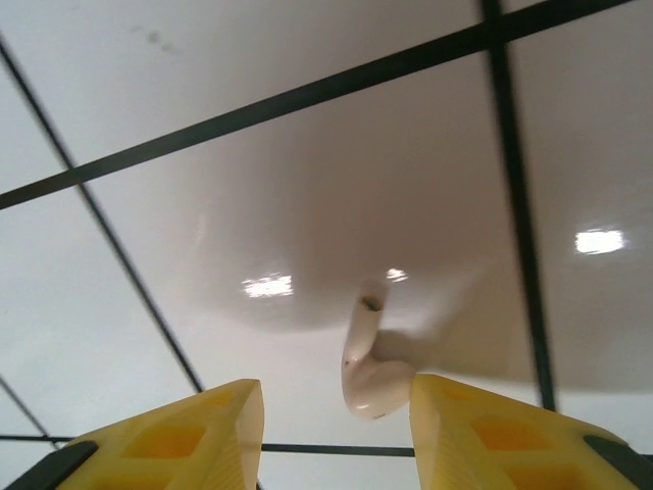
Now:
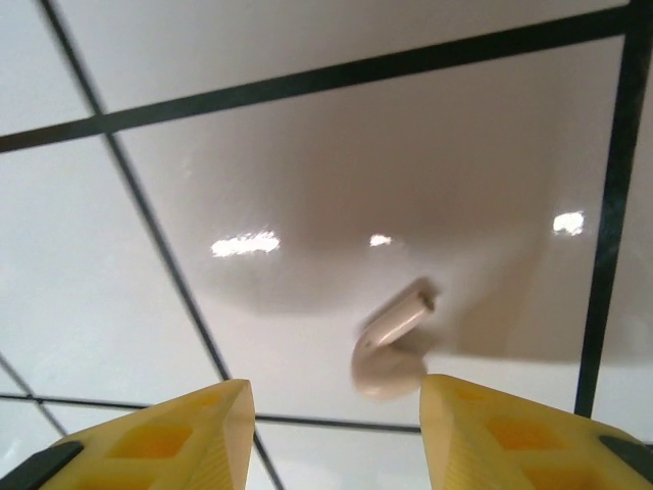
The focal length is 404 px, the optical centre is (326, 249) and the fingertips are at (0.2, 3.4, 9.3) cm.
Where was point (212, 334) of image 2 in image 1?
[194, 366]
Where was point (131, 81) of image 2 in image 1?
[92, 136]
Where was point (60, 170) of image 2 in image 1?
[46, 222]
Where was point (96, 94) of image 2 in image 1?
[65, 149]
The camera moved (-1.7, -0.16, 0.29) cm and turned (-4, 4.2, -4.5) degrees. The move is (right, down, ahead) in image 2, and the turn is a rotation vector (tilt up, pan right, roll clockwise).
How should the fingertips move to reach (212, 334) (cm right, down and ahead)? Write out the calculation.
In image 1: (194, 366)
Lens distortion: small
Without the rotation = (194, 366) rotated by (4, -4.2, 4.5) degrees = (155, 327)
Parallax in x = 155 - 212 = -57 px
Pixels from centre = 155 - 326 = -171 px
Depth = (focal length * move right - pixels from centre * move ahead) / parallax = (404 * (-1.7) - (-171) * 0.29) / (-57) = (-686.8 - (-49.59)) / (-57) = -637.21 / (-57) = 11.2 cm
Right of the camera = (x - centre x) * depth / focal length = (212 - 326) * 11.2 / 404 = -3.2 cm
Down from the camera = (y - centre y) * depth / focal length = (334 - 249) * 11.2 / 404 = 2.4 cm
Offset = (right, down, depth) - fingertips = (-3.2, 2.4, 11.2) - (0.2, 3.4, 9.3) = (-3.4, -1.0, 1.9) cm
Is that point where the fingertips would close? no
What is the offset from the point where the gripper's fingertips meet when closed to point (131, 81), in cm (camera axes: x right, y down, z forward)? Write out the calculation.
In image 1: (92, 136)
Lens distortion: small
Without the rotation = (92, 136) rotated by (4, -4.2, 4.5) degrees = (56, 78)
Parallax in x = 56 - 131 = -75 px
Pixels from centre = 56 - 326 = -270 px
Depth = (focal length * move right - pixels from centre * move ahead) / parallax = (404 * (-1.7) - (-270) * 0.29) / (-75) = (-686.8 - (-78.3)) / (-75) = -608.5 / (-75) = 8.1 cm
Right of the camera = (x - centre x) * depth / focal length = (131 - 326) * 8.1 / 404 = -3.9 cm
Down from the camera = (y - centre y) * depth / focal length = (81 - 249) * 8.1 / 404 = -3.4 cm
Offset = (right, down, depth) - fingertips = (-3.9, -3.4, 8.1) - (0.2, 3.4, 9.3) = (-4.1, -6.8, -1.2) cm
Is that point where the fingertips would close? no
